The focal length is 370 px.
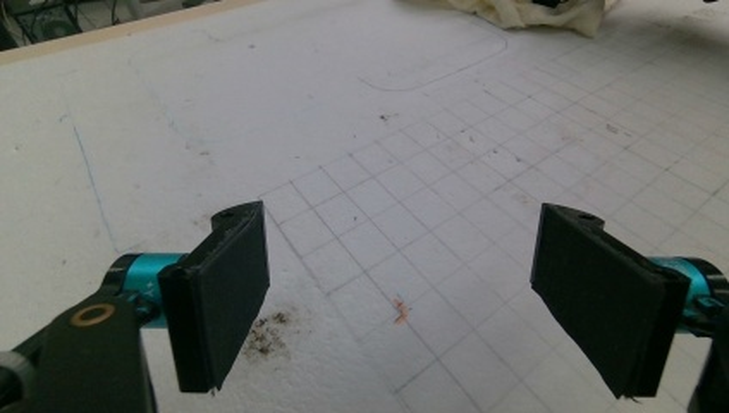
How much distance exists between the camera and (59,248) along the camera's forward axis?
0.586 feet

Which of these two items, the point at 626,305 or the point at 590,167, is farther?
the point at 590,167

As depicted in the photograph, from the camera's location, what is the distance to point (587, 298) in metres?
0.080

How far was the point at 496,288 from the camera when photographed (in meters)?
0.162

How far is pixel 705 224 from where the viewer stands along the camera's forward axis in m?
0.186

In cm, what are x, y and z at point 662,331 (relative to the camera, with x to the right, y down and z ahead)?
(5.2, 2.2, 6.4)

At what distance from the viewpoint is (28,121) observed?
250mm

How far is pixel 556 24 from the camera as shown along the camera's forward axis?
0.336 m

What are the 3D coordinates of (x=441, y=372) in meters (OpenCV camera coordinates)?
(0.028, 0.062, 0.139)

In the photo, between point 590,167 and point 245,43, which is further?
point 245,43

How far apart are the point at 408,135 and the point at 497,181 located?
6.3 cm

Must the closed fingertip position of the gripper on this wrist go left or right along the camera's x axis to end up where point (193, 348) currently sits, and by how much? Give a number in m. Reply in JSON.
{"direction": "left", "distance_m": 0.041}

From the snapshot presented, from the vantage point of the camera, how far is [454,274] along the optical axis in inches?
6.59

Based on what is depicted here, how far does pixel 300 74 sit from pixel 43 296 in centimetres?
20.9

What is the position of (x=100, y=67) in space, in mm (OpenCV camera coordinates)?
(-213, -112, 298)

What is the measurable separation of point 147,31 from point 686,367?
0.443m

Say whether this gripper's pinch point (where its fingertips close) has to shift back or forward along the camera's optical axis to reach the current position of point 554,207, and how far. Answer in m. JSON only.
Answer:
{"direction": "back", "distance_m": 0.018}

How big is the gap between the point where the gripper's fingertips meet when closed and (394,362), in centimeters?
5.9

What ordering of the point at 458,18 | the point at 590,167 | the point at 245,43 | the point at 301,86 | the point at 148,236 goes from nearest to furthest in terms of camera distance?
the point at 148,236, the point at 590,167, the point at 301,86, the point at 245,43, the point at 458,18

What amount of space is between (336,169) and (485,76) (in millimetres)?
150

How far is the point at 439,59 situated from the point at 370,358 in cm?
24.6

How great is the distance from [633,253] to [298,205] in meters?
0.151

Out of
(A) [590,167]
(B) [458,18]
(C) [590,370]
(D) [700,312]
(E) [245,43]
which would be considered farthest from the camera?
(B) [458,18]

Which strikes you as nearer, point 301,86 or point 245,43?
point 301,86

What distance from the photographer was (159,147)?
0.753 feet

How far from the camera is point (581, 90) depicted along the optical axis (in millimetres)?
270

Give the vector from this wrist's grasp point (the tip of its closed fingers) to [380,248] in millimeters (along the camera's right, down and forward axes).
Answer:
(-2, 12, 63)
